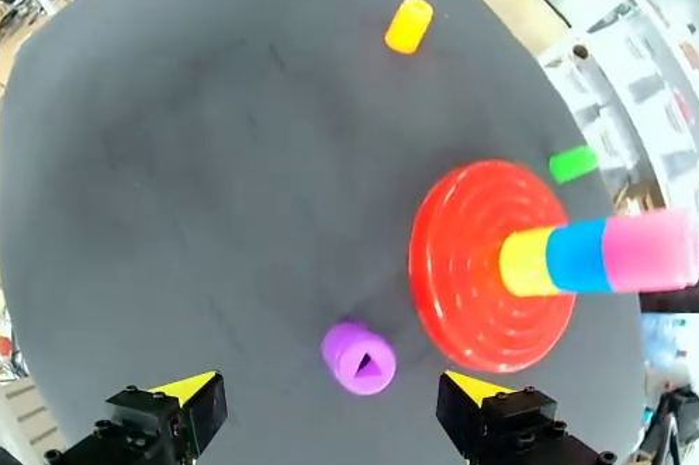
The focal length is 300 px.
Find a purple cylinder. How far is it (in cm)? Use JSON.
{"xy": [360, 358], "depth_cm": 14.5}
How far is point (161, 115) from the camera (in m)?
0.18
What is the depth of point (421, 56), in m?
0.22
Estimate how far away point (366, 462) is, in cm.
19.4
